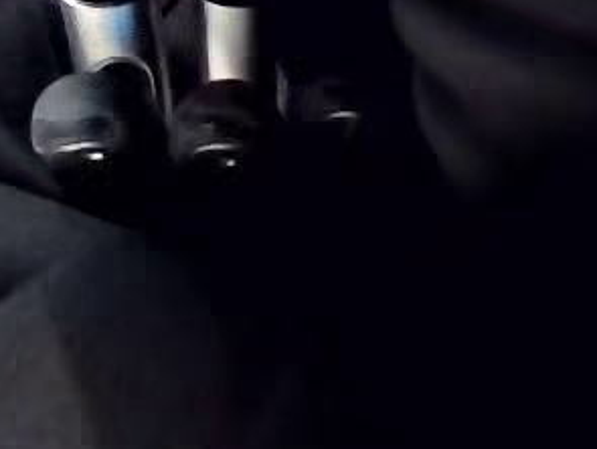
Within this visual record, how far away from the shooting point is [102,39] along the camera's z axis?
4.04 inches

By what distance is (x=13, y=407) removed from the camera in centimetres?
7.4

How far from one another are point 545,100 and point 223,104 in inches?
2.25

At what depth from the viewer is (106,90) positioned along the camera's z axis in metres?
0.103

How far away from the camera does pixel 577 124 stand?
6.3 centimetres

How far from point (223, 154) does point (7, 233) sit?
33mm

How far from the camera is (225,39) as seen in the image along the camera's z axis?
0.105m

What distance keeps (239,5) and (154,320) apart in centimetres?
6.0

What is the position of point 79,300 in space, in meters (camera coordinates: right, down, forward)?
(-0.024, 0.008, 0.070)

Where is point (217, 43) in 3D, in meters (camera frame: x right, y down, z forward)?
(-0.014, -0.032, 0.105)

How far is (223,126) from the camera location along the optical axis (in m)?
0.103

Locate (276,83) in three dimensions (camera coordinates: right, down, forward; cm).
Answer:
(-0.4, -2.4, 10.4)

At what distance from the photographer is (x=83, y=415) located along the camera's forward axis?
68 mm

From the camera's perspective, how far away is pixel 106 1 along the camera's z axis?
0.328ft

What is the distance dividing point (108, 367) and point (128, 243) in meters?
0.022

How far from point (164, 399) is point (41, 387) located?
0.018 metres

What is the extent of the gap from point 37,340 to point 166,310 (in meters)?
0.018

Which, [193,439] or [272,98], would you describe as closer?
[193,439]

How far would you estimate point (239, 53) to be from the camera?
0.105m
